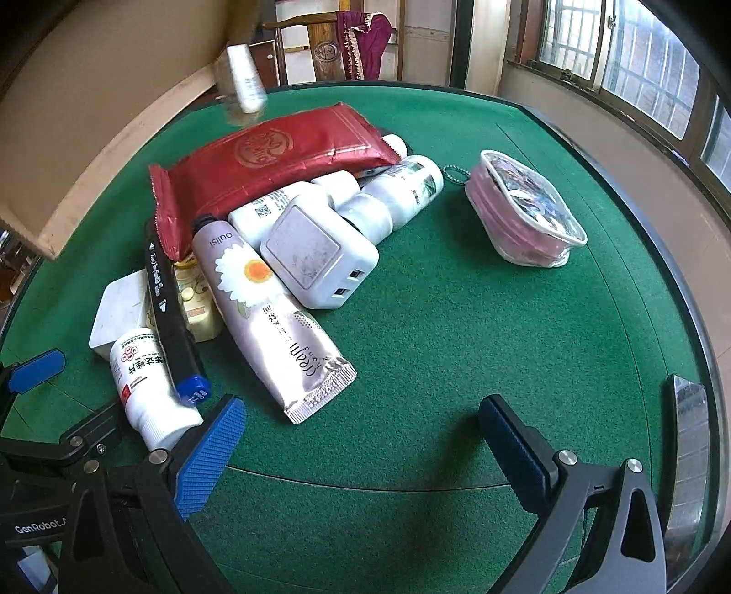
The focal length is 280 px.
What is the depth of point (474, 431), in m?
0.108
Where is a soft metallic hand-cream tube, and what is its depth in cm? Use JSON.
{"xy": [300, 366], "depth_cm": 11.3}
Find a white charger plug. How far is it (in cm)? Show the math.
Location: (310, 248)
Opposite edges: (287, 286), (345, 221)
Size in pixels = sqrt((345 - 287)^2 + (286 - 221)^2) = 87 px
Physical size ≈ 3.9 cm
Distance = focal length * physical size / size in pixels = 280 * 3.9 / 87 = 12.6 cm
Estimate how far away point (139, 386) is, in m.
0.084
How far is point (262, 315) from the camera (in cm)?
11.5
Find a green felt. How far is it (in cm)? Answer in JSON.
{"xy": [387, 491], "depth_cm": 9.6}
